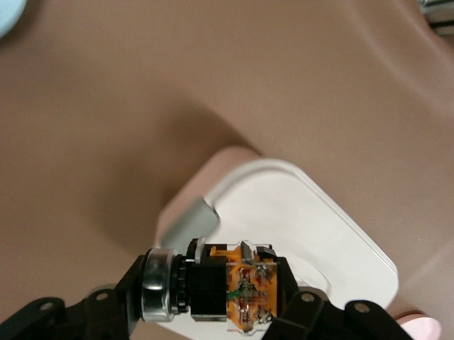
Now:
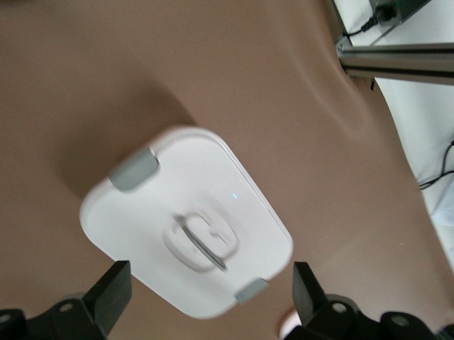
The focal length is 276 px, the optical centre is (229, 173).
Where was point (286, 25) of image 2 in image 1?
out of view
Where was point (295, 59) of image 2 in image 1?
[361, 30]
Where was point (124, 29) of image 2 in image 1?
[141, 44]
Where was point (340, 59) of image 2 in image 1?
[425, 15]
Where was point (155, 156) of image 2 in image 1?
[213, 207]
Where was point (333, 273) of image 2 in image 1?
[431, 277]
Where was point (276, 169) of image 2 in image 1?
[350, 173]
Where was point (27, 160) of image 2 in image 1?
[65, 220]
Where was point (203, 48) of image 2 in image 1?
[241, 45]
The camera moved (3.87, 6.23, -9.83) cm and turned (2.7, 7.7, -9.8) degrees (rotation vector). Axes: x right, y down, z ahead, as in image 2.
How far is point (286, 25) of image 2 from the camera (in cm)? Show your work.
Match in image 1: out of view, so can't triangulate
Depth by eye: about 49.2 cm
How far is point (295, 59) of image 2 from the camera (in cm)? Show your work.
Match in image 1: (361, 30)
Lens distortion: small
Corrected for the turn = (361, 30) rotated by (-2.7, -7.7, 9.8) degrees = (335, 73)
Disparity in x = 335 - 295 = 40 px
Pixels from centre = 335 - 229 = 106 px
Depth = (focal length * move right - pixels from centre * move ahead) / disparity = (276 * 3.87 - 106 * (-9.83)) / 40 = (1068.12 - (-1041.98)) / 40 = 2110.1 / 40 = 52.8 cm
